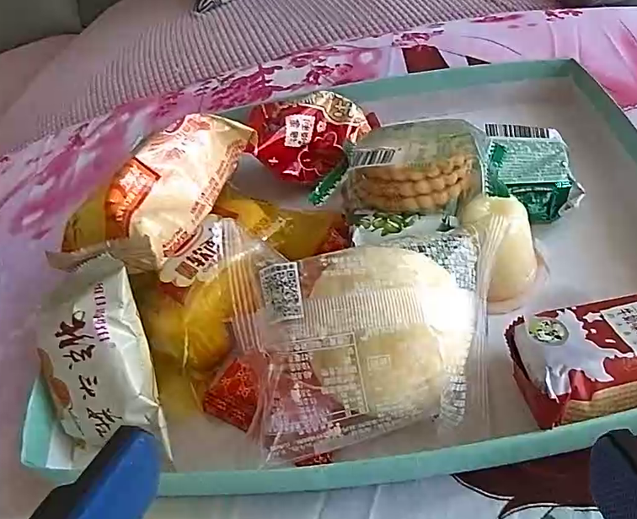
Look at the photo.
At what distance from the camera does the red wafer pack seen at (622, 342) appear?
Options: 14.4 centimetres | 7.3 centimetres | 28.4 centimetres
14.4 centimetres
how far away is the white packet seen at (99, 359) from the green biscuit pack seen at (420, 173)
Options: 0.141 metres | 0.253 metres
0.141 metres
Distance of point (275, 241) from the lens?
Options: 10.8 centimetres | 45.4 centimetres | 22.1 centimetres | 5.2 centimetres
22.1 centimetres
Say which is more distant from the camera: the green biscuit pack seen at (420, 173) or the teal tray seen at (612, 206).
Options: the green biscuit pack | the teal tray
the teal tray
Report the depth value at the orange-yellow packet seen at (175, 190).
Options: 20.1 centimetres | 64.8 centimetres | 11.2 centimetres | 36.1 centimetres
20.1 centimetres
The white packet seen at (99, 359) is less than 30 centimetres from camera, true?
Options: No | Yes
Yes
